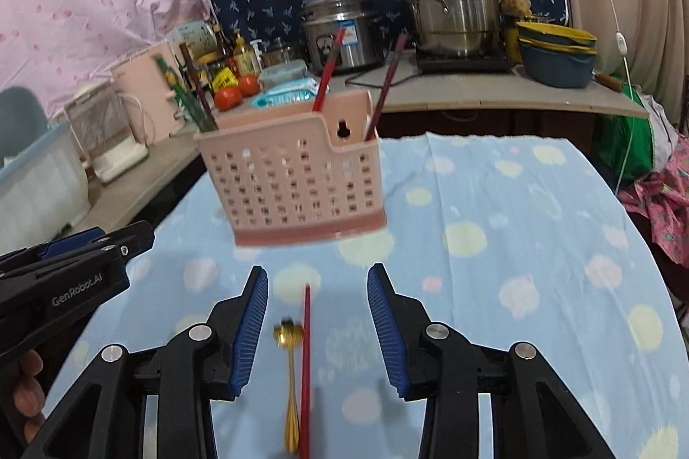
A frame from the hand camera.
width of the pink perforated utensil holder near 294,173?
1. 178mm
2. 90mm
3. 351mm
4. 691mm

1. 178mm

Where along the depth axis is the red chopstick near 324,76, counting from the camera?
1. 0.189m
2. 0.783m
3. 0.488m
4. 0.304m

4. 0.304m

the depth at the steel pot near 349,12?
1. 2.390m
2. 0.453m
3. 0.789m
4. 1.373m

3. 0.789m

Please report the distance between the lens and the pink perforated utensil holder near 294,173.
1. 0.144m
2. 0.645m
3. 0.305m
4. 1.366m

3. 0.305m

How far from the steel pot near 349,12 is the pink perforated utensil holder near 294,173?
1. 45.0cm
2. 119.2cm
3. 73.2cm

3. 73.2cm

